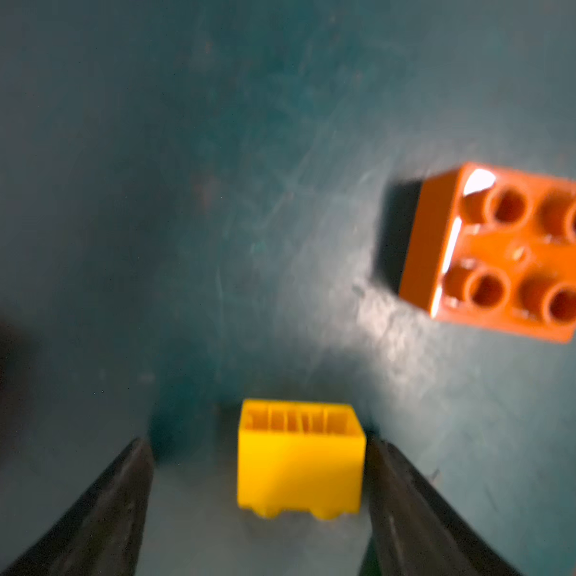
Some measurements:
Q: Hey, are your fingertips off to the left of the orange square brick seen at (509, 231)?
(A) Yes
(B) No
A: A
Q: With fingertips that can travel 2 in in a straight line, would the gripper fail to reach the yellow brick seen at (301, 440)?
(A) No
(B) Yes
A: A
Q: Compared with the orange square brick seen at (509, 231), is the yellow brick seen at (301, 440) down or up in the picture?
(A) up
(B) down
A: B
